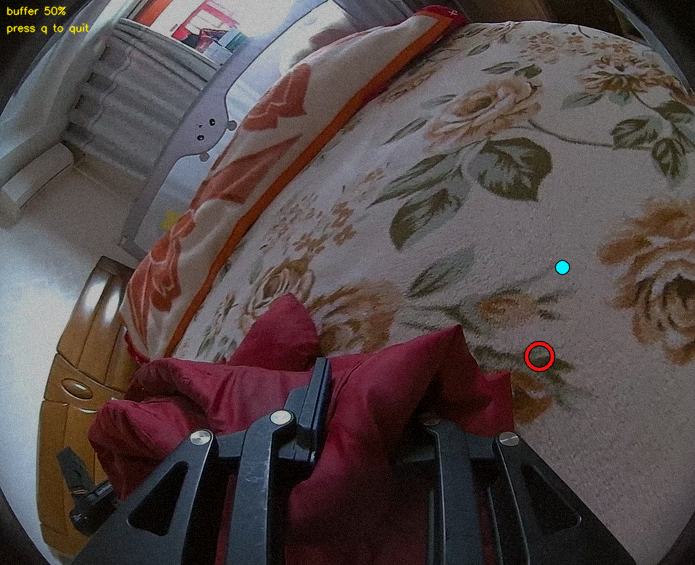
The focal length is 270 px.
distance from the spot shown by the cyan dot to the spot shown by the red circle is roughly 5.7 centimeters
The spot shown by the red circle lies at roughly 11.9 centimeters from the camera.
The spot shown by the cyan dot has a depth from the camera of 12.6 centimeters.
